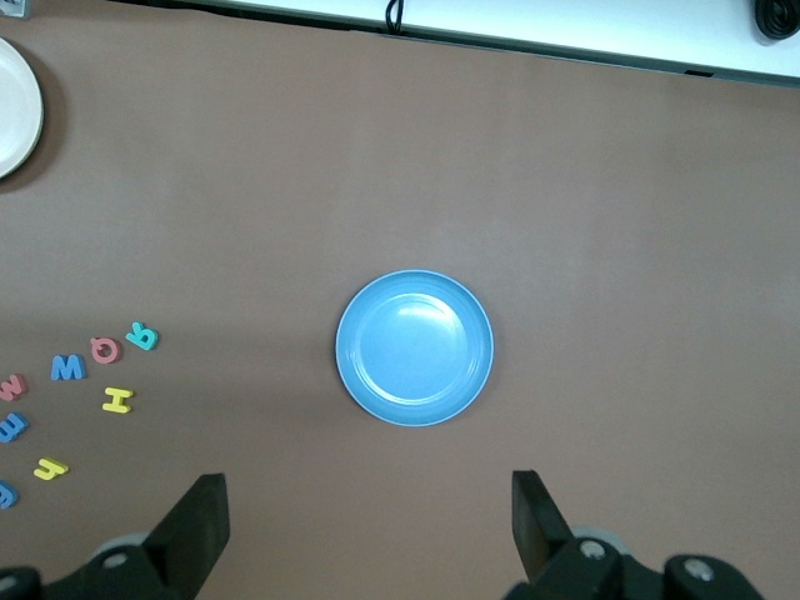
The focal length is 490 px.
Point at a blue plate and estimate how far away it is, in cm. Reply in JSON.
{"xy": [414, 348], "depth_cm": 62.4}
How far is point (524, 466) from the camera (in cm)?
63.2
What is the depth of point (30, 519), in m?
0.622
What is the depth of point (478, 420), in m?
0.631
